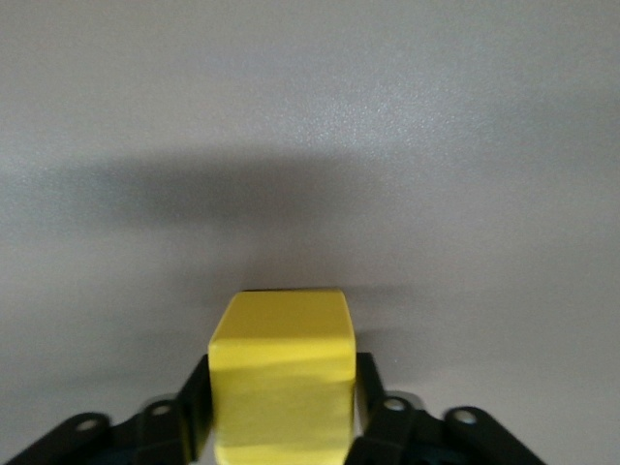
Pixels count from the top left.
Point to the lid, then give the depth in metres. Not in the image.
What's the depth to the block (metres)? 0.13
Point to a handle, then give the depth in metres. Can't see any handle.
The spot at pixel (17, 209) from the spot at pixel (356, 100), distance (metres)? 0.15
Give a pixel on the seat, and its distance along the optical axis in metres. Seat not found.
